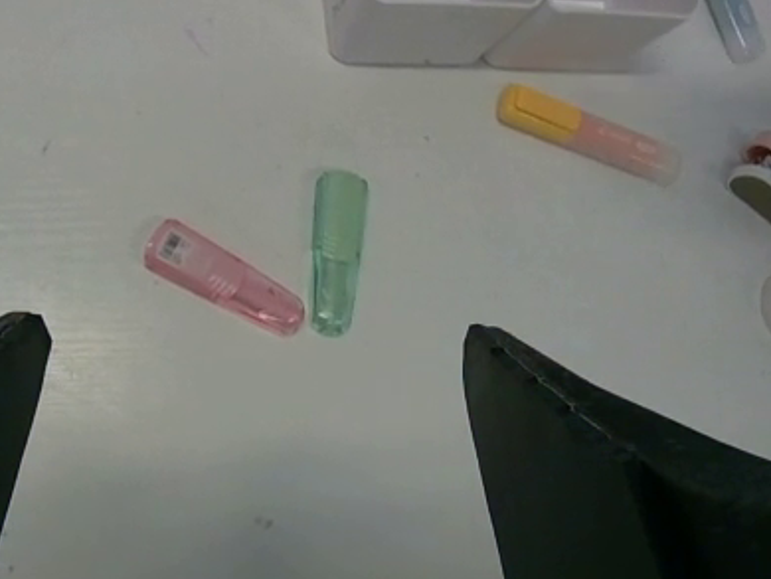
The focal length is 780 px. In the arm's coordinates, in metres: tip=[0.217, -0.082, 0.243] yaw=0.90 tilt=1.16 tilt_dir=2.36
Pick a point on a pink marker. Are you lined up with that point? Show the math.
Pink marker: pixel (182, 255)
Going straight down, the gripper lands at: (147, 408)
Error right in the image ≈ 0.011 m
Error up in the image ≈ 0.073 m
Image right, in the arm's axes = (cos(yaw), sin(yaw)) = (cos(0.90), sin(0.90)) = (0.622, 0.783)
Image up, in the arm's axes = (-sin(yaw), cos(yaw)) = (-0.783, 0.622)
Move = error right × image right + error up × image up = 0.011 × (0.622, 0.783) + 0.073 × (-0.783, 0.622) = (-0.050, 0.054) m
Goal = tip + move = (0.217, -0.082) + (-0.050, 0.054) = (0.167, -0.028) m
Distance to move = √((-0.050)² + 0.054²) = 0.074 m
Lined up (within 0.02 m)? 0.074 ≥ 0.02, so no
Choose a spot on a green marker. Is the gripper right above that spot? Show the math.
Green marker: pixel (341, 190)
Going straight down, the gripper lands at: (147, 408)
Error right in the image ≈ 0.091 m
Error up in the image ≈ 0.113 m
Image right, in the arm's axes = (cos(yaw), sin(yaw)) = (cos(0.90), sin(0.90)) = (0.622, 0.783)
Image up, in the arm's axes = (-sin(yaw), cos(yaw)) = (-0.783, 0.622)
Move = error right × image right + error up × image up = 0.091 × (0.622, 0.783) + 0.113 × (-0.783, 0.622) = (-0.032, 0.142) m
Goal = tip + move = (0.217, -0.082) + (-0.032, 0.142) = (0.185, 0.060) m
Distance to move = √((-0.032)² + 0.142²) = 0.146 m
Lined up (within 0.02 m)? 0.146 ≥ 0.02, so no
